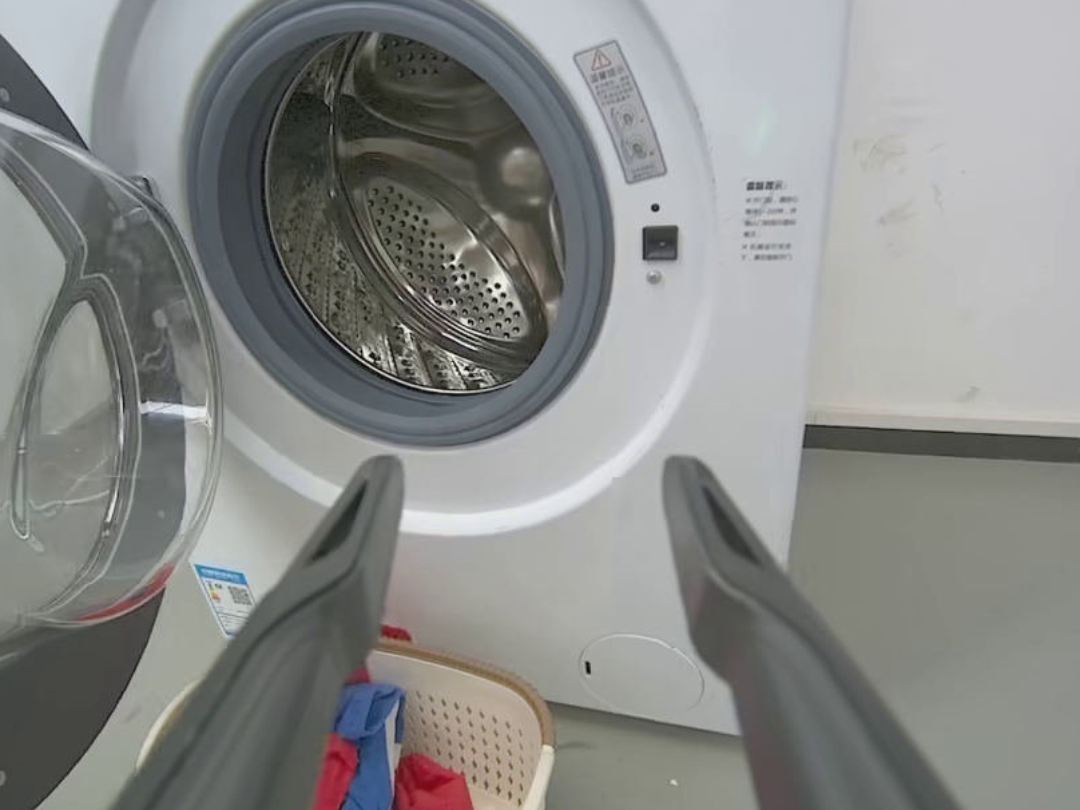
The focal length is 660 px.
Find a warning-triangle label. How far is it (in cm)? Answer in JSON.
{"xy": [622, 112], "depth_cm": 39.9}
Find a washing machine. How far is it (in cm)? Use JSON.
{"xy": [528, 594], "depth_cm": 59.7}
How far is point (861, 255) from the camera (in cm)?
92.0
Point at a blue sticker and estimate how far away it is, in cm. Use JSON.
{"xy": [223, 596], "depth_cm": 74.5}
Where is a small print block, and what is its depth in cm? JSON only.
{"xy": [769, 222], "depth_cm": 38.6}
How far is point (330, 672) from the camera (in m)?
0.082
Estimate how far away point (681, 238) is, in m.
0.424
